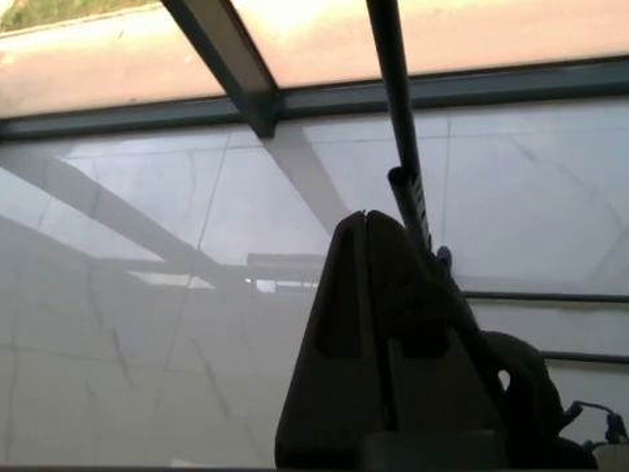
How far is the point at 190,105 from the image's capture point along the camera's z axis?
1.467 meters

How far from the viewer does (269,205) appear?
4.491 feet

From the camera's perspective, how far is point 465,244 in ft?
3.786

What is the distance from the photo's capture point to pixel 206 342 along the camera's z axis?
1.322 metres

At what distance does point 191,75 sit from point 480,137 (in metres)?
0.902

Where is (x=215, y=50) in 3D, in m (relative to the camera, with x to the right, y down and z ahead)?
(-0.244, -0.459, 1.066)

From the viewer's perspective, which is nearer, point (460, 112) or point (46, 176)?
point (460, 112)

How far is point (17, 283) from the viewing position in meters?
1.595

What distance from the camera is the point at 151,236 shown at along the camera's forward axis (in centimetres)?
148.1

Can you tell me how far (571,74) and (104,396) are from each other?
1.658 metres

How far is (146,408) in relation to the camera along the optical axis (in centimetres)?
131.1

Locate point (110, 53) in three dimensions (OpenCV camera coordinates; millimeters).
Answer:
(-616, -554, 1311)

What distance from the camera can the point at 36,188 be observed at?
171.5 centimetres

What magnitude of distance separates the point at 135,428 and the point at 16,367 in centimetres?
52.1

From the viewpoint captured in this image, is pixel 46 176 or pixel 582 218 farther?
pixel 46 176

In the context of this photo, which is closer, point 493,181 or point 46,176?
point 493,181

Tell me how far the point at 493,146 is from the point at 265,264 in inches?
29.58

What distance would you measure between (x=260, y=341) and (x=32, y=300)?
2.923 feet

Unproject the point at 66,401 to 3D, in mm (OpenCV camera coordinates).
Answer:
(-791, 529, 1382)

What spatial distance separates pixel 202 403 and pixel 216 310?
0.273m

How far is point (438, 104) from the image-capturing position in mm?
1234
